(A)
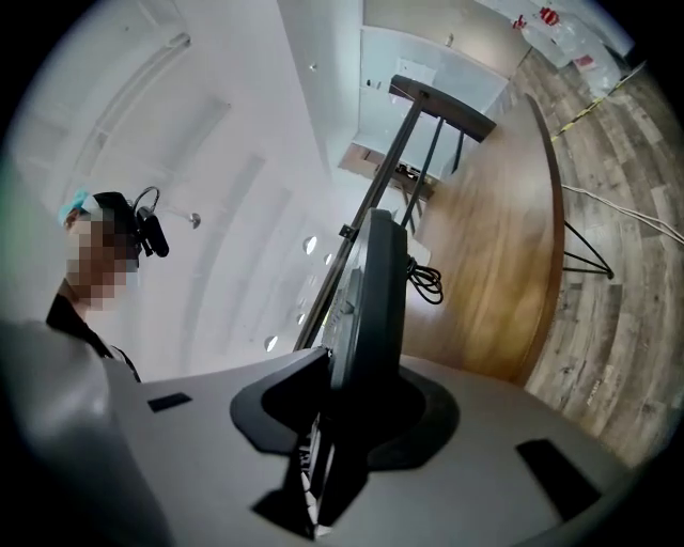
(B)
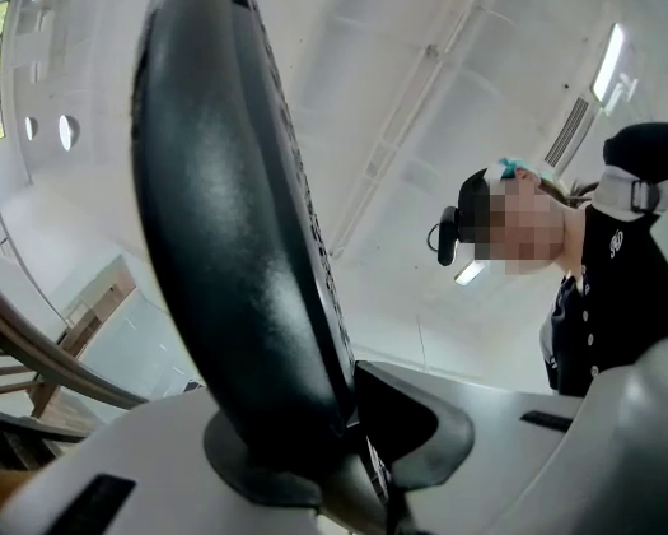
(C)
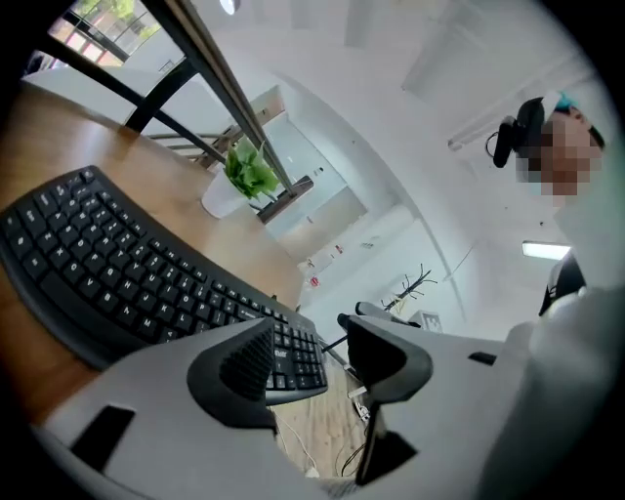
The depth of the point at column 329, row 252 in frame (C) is 301 cm.
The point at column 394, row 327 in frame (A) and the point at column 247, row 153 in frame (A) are 347 cm apart.
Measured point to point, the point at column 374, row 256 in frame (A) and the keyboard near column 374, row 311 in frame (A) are 3 cm apart.
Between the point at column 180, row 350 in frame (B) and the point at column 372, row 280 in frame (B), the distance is 350 cm.
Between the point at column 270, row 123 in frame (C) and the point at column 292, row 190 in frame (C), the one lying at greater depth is the point at column 270, row 123 in frame (C).
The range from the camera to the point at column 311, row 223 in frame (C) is 355 cm.
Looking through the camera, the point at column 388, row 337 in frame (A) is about 7 cm away.
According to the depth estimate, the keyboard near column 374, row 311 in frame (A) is 7 cm from the camera.
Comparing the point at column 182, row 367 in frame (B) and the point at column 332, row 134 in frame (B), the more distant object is the point at column 182, row 367 in frame (B).
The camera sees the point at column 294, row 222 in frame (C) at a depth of 354 cm.
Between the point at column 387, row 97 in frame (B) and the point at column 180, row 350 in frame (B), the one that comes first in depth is the point at column 387, row 97 in frame (B).
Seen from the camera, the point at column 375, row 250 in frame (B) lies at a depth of 275 cm.
